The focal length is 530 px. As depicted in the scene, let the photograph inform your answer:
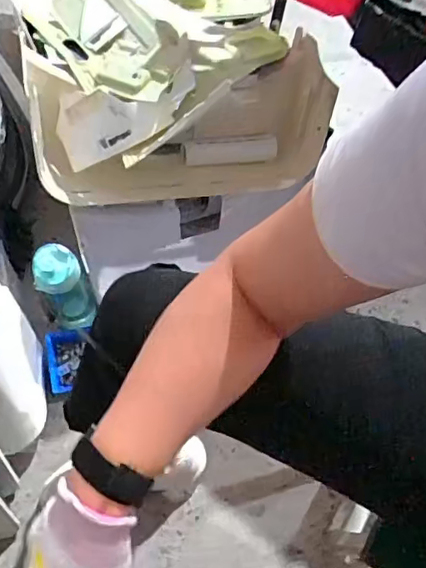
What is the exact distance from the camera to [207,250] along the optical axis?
1.071 m

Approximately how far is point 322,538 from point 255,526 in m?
0.113

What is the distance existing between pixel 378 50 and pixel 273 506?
0.715 m

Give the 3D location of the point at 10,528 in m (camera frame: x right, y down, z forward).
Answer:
(-0.335, 0.404, 0.861)

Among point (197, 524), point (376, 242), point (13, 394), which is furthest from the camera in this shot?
point (197, 524)

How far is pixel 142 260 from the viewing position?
3.503 ft

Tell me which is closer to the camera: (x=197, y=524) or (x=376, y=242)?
(x=376, y=242)

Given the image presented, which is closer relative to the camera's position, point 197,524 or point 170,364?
point 170,364

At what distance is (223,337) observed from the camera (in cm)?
39.4

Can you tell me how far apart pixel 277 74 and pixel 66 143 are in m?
0.363

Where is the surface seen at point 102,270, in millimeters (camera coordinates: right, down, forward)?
(-217, -26, 1043)

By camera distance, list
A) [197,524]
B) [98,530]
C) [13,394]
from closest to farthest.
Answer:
1. [98,530]
2. [13,394]
3. [197,524]

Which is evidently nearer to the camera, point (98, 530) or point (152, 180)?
point (98, 530)

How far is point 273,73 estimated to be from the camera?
0.900m

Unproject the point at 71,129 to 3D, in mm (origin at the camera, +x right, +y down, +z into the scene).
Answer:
(-218, -237, 826)

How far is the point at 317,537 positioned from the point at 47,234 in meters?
0.736

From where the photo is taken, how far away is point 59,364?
92.6 centimetres

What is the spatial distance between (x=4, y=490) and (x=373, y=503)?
605 mm

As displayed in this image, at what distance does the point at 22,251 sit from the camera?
968 mm

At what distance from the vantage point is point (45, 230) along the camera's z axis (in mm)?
1035

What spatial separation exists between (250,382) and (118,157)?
0.509 meters

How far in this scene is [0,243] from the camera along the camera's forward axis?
934 millimetres

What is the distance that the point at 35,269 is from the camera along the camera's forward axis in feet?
2.603
